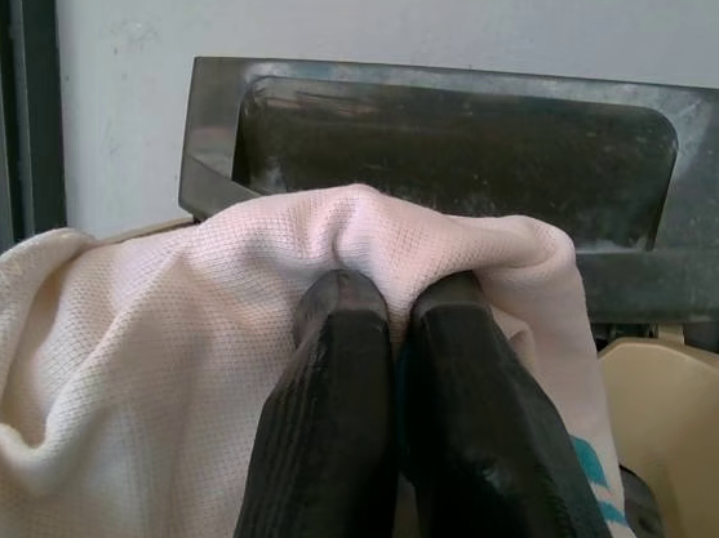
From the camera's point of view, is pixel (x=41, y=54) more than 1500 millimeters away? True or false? False.
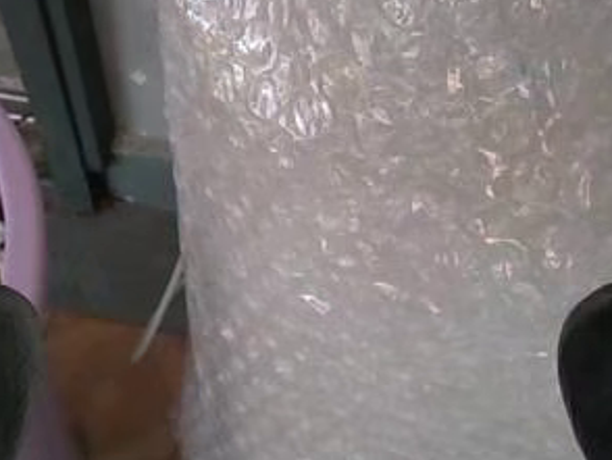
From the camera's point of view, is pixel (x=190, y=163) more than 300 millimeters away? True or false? False.
